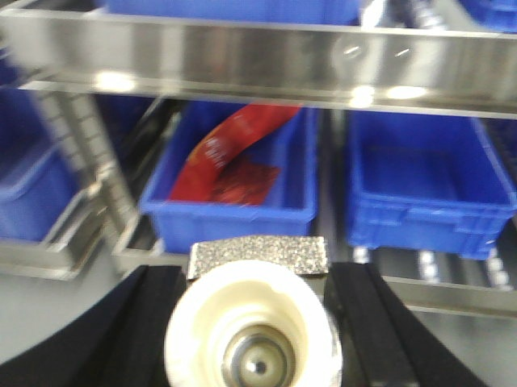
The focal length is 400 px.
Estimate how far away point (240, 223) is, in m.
0.826
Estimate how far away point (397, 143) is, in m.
1.181
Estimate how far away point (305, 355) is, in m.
0.092
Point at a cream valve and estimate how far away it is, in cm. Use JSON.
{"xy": [254, 326], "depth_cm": 10.8}
